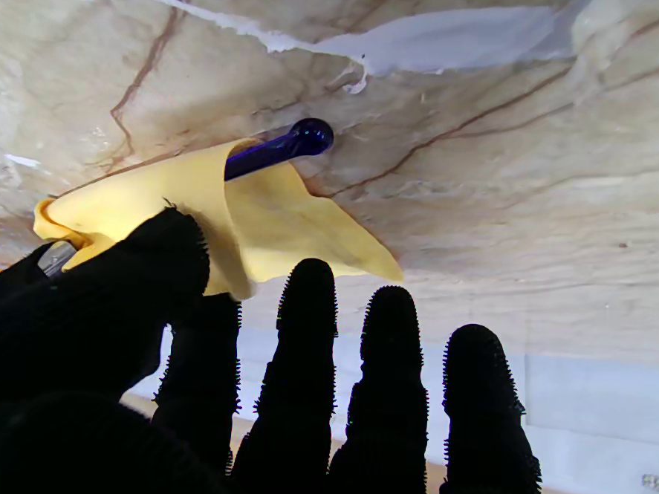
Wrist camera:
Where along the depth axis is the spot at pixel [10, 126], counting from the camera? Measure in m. 0.114 metres
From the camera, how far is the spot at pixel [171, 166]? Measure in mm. 113 millimetres
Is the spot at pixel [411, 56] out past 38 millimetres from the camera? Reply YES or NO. YES
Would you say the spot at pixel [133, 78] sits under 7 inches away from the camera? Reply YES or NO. YES
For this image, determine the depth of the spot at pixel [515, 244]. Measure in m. 0.154 metres
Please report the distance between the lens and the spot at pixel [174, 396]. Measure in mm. 107 millimetres
